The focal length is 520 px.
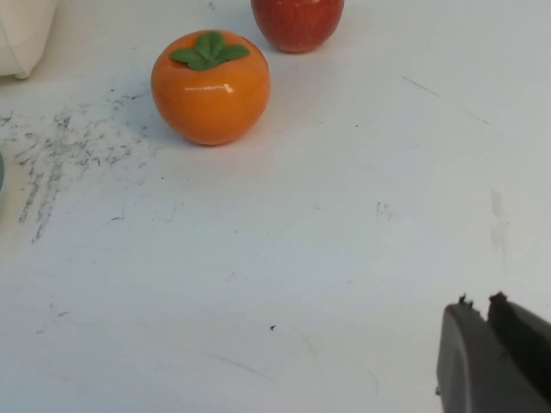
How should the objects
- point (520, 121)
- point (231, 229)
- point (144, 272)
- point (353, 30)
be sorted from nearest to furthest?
point (144, 272), point (231, 229), point (520, 121), point (353, 30)

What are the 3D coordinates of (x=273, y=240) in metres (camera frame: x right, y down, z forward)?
(-0.001, 0.020, 0.302)

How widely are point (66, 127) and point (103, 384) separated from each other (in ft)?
0.744

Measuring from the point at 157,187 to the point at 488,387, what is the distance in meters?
0.285

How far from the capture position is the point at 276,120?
39.3 centimetres

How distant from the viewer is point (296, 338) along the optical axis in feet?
0.829

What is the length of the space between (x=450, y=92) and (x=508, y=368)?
35.9 cm

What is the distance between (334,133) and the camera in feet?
1.239

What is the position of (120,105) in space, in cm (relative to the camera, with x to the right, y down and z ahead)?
(-12.3, -8.1, 41.7)

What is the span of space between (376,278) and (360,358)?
50 millimetres

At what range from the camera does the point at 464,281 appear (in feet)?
0.901

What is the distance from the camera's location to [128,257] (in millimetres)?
296

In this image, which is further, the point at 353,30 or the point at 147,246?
the point at 353,30

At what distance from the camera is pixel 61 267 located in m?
0.292

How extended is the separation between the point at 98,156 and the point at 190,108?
0.082m

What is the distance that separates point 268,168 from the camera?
35.1 cm

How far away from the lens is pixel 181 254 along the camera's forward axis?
29.6 centimetres

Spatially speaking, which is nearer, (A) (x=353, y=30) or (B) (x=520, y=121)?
(B) (x=520, y=121)

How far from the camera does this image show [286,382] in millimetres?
235

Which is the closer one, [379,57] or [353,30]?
[379,57]

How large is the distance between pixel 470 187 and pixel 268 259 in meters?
0.139

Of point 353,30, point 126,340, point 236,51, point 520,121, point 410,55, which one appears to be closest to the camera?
point 126,340

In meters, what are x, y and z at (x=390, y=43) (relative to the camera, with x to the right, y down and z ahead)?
(0.104, -0.148, 0.477)
